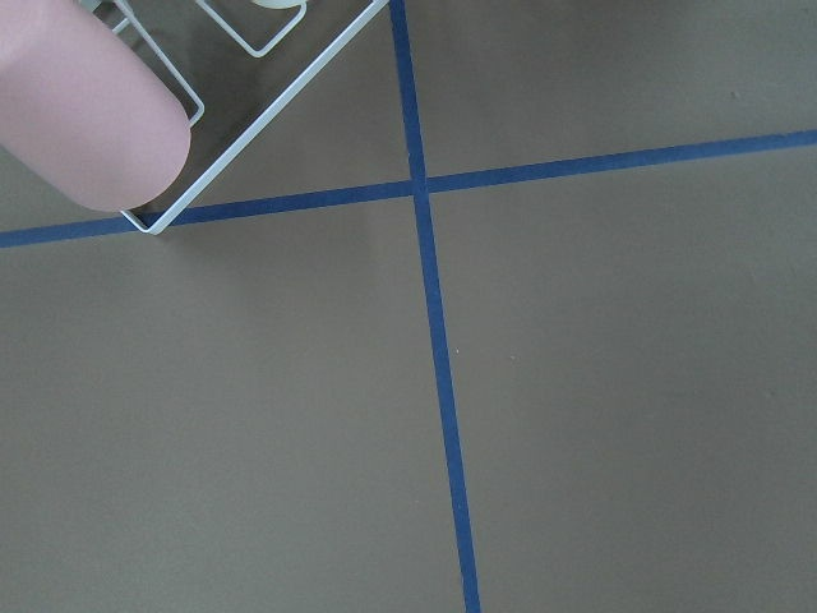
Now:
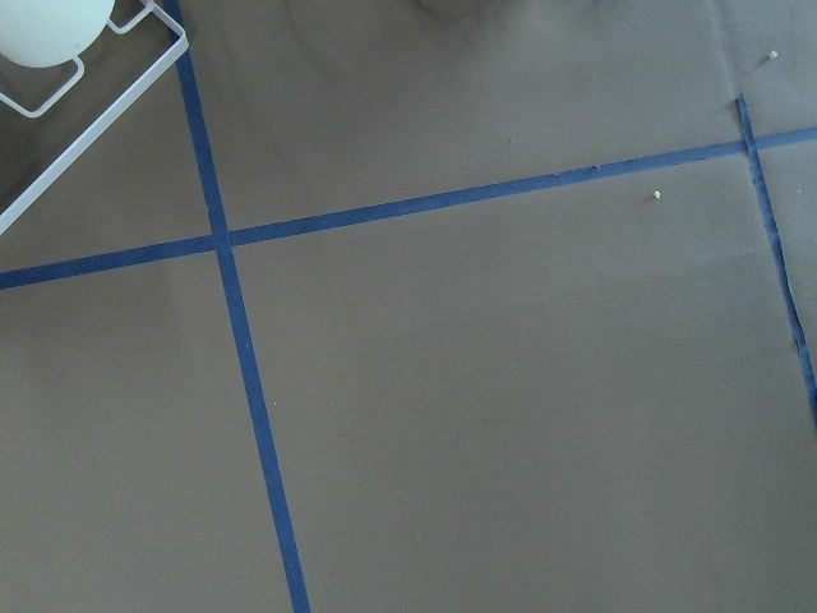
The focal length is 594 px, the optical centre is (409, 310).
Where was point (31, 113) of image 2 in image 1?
[256, 52]
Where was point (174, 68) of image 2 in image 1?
[387, 8]
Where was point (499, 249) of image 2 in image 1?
[707, 214]
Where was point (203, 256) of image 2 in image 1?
[401, 200]
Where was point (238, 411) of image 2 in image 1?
[421, 355]
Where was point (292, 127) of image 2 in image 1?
[499, 72]
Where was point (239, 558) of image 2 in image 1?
[411, 492]
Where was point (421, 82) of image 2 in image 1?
[641, 25]
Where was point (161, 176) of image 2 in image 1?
[368, 119]
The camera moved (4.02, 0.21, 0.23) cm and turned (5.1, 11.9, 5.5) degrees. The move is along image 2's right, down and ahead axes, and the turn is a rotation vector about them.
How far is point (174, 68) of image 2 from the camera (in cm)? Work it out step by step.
Same point in image 1: (387, 8)
Lens distortion: small
Without the rotation = (387, 8) rotated by (-5.1, -11.9, -5.5) degrees = (238, 72)
Shift in x = 238 - 174 = 64 px
Pixels from centre = 238 - 409 = -171 px
Depth = (focal length · move right - pixels from centre · move ahead) / shift = (594 · 4.02 - (-171) · 0.23) / 64 = (2387.88 - (-39.33)) / 64 = 2427.21 / 64 = 37.9 cm
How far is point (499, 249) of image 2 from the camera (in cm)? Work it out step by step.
Same point in image 1: (707, 214)
Lens distortion: small
Without the rotation = (707, 214) rotated by (-5.1, -11.9, -5.5) degrees = (556, 253)
Shift in x = 556 - 499 = 57 px
Pixels from centre = 556 - 409 = 147 px
Depth = (focal length · move right - pixels from centre · move ahead) / shift = (594 · 4.02 - 147 · 0.23) / 57 = (2387.88 - 33.81) / 57 = 2354.07 / 57 = 41.3 cm
